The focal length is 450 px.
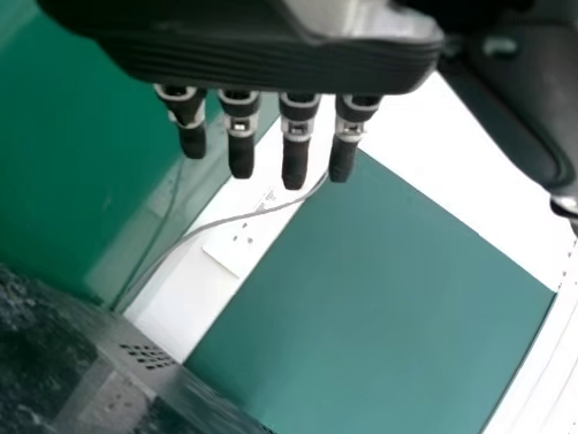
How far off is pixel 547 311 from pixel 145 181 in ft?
1.70

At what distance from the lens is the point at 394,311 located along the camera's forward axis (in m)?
0.52

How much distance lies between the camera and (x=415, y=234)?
54.2 centimetres

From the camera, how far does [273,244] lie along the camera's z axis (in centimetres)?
52.3

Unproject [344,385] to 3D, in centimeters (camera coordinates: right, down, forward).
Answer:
(6.5, 19.4, 49.9)

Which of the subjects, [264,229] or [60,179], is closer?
[60,179]

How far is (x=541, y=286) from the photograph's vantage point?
1.784 feet

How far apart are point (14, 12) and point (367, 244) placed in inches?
17.53

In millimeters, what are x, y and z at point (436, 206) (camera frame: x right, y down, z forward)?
(186, -12, 551)

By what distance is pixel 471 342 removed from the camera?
522 mm

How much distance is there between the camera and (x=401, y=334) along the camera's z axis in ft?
1.69

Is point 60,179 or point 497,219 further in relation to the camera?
point 497,219

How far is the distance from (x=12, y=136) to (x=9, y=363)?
0.12m

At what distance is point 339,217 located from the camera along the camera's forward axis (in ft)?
1.76

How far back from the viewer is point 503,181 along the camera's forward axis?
1.868 ft

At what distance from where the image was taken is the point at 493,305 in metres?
0.53

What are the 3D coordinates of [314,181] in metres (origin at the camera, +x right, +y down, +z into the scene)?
(0.032, -0.044, 0.559)

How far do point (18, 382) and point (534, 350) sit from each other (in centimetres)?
57.8

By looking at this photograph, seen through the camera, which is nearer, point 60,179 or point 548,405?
point 60,179

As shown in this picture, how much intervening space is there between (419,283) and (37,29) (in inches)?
18.75

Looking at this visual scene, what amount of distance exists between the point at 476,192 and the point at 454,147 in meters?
0.07
